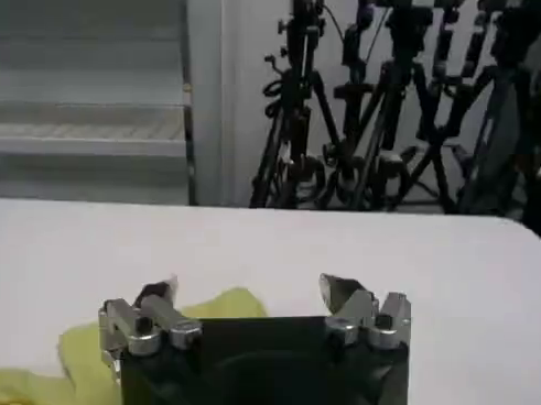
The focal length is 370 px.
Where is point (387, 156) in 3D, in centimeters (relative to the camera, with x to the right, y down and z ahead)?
(33.8, -13.2, 109.2)

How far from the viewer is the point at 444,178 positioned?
110.3 cm

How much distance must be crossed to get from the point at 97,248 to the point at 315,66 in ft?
3.825

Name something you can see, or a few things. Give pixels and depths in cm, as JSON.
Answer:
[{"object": "green cloth", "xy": [86, 356], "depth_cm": 23.8}]

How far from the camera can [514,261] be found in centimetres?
37.6

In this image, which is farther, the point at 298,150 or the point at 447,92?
the point at 447,92

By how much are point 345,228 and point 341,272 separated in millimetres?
84

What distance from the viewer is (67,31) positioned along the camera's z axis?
1.117 metres

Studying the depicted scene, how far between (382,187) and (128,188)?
2.817ft

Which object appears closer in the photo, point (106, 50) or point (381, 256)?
point (381, 256)

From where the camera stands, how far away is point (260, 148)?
4.645 ft

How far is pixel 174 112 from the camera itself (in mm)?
1121

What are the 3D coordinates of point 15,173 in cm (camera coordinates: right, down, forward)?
(-92.6, -10.7, 125.5)

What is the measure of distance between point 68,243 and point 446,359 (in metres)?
0.355

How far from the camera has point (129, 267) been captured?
33.3 cm

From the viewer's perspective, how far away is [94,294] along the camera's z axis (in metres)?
0.297

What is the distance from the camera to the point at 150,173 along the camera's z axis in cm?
125.5

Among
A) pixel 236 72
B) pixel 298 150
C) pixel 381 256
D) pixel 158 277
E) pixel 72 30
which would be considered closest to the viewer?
pixel 158 277
